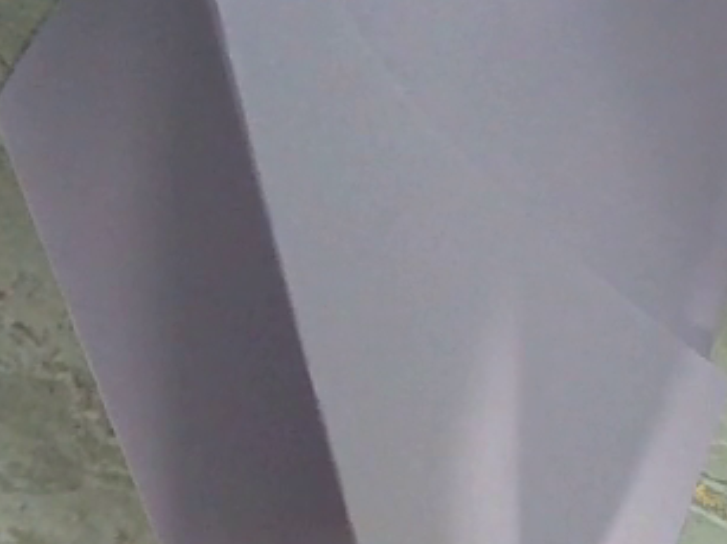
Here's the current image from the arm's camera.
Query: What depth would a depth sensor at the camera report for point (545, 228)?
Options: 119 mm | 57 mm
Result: 119 mm
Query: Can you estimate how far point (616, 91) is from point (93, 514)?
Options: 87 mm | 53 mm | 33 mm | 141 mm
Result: 87 mm
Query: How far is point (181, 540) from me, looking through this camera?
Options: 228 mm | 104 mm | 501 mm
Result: 104 mm
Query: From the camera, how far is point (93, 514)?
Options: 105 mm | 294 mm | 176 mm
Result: 105 mm
